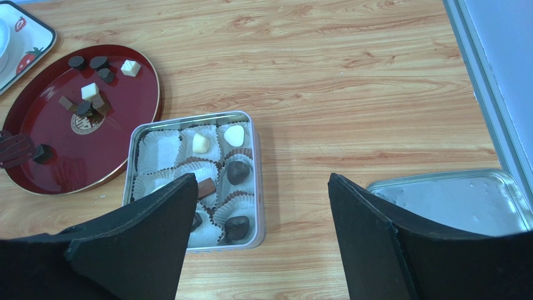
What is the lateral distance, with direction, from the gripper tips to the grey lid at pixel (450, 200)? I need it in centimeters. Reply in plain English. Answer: The left-right offset of the grey lid at pixel (450, 200) with respect to the end effector is 24.3 centimeters to the right.
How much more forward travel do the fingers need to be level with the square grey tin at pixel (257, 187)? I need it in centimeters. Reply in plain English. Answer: The approach depth from the fingertips to the square grey tin at pixel (257, 187) is about 10.1 centimeters.
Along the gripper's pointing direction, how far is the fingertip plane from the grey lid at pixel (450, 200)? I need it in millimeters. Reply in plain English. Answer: Along where the gripper points, the separation between its tips and the grey lid at pixel (450, 200) is 87 millimeters.
